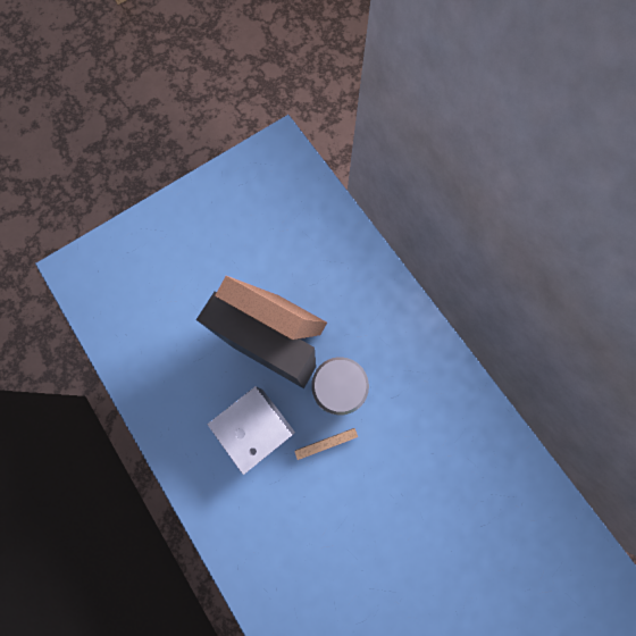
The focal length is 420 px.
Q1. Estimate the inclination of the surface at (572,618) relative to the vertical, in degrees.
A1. Around 90°

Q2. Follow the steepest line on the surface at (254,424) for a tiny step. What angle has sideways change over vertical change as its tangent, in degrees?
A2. Around 90°

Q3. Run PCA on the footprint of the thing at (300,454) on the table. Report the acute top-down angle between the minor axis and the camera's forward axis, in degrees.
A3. Around 20°

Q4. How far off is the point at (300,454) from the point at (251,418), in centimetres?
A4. Around 9.7 centimetres

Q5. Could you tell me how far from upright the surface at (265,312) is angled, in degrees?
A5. Around 77°

